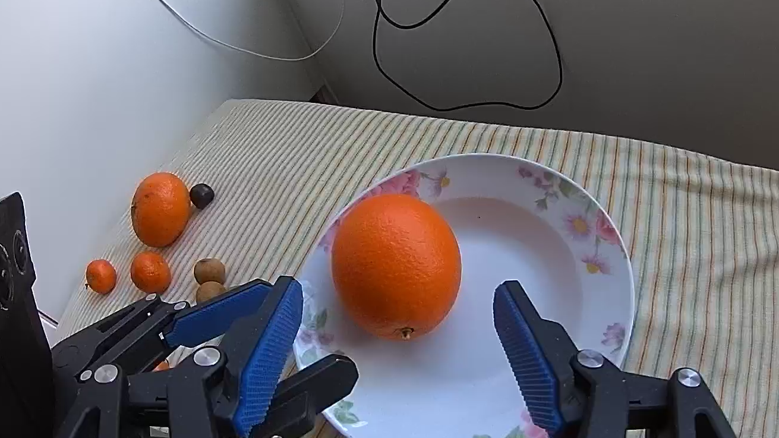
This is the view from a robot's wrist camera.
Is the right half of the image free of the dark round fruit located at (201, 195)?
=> yes
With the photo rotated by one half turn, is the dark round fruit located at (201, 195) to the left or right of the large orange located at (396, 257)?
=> right
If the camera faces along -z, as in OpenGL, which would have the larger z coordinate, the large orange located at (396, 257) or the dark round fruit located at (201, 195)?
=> the large orange
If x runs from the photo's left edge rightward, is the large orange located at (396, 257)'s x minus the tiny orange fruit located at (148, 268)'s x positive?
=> yes
